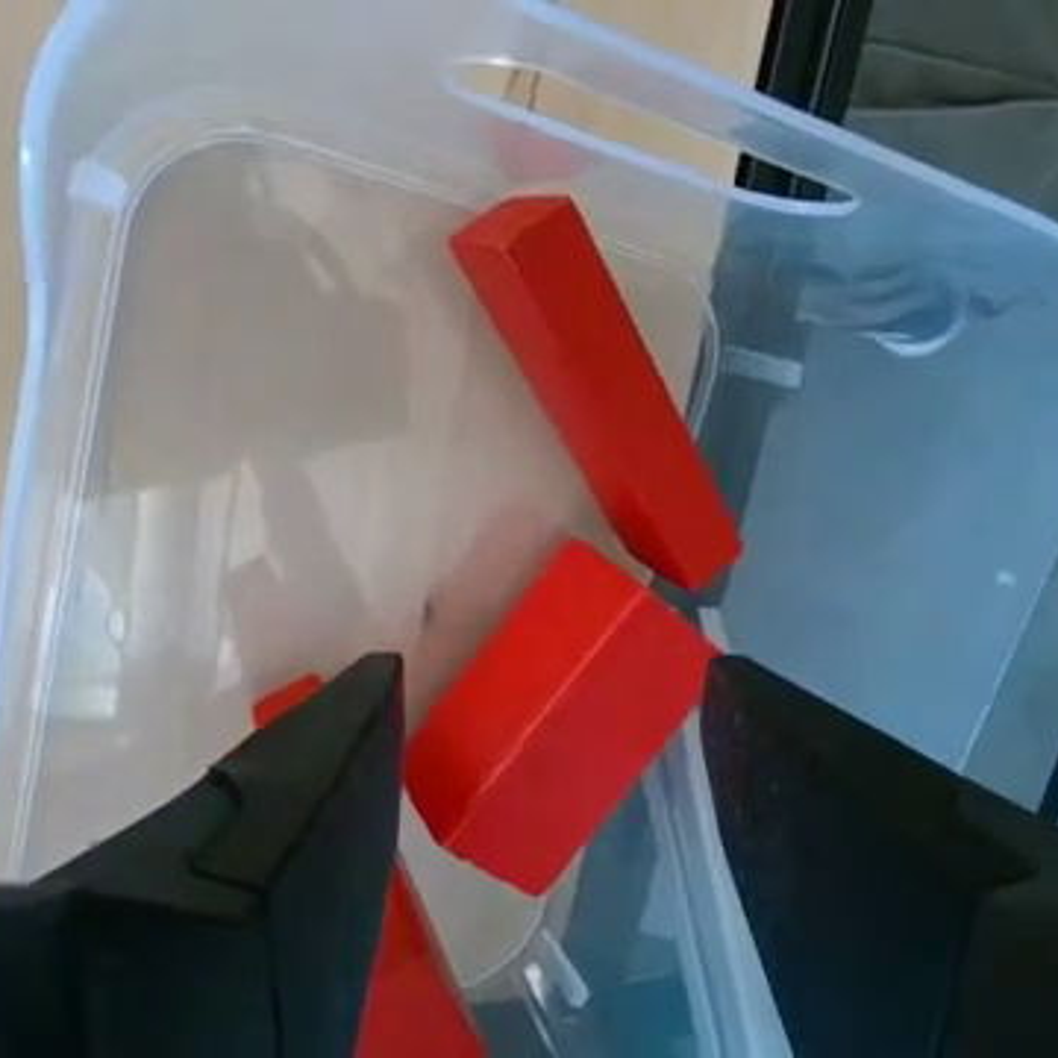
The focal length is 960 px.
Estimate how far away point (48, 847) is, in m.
0.18
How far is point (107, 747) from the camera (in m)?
0.18
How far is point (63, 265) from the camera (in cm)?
15.3
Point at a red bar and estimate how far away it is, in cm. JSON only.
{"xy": [524, 248], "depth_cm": 15.0}
